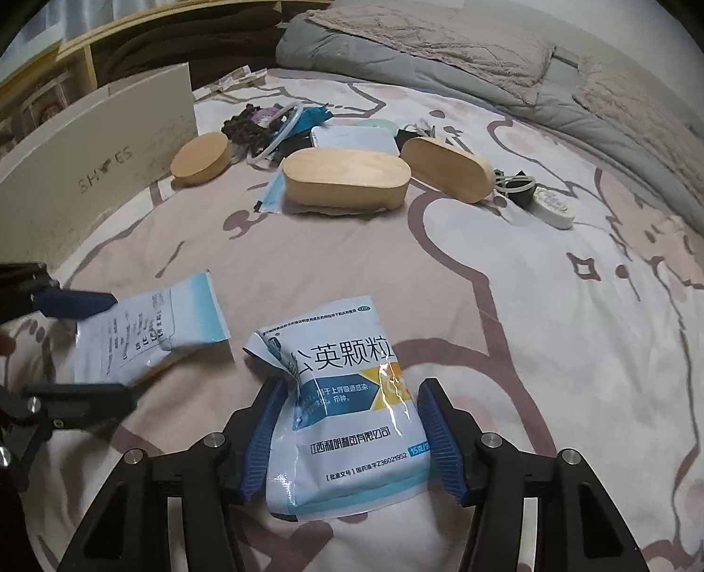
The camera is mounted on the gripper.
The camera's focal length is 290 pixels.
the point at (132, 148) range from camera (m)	0.201
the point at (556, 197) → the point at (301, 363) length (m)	0.273
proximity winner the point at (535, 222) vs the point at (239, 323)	point at (239, 323)
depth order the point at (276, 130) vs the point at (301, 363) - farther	point at (276, 130)
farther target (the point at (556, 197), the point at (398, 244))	point at (556, 197)
